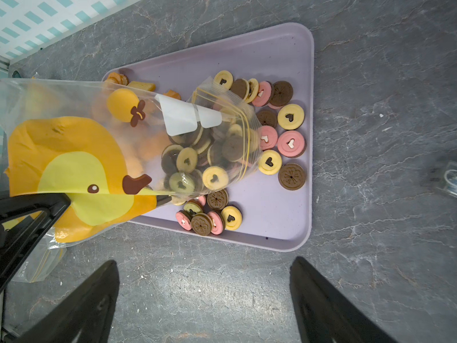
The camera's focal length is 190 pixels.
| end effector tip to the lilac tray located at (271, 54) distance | 27.7 cm. |
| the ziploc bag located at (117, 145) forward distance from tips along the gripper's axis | 8.2 cm. |
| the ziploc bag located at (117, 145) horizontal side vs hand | Left. |
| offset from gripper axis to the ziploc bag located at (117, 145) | Left 6.9 cm and up 3.2 cm. |
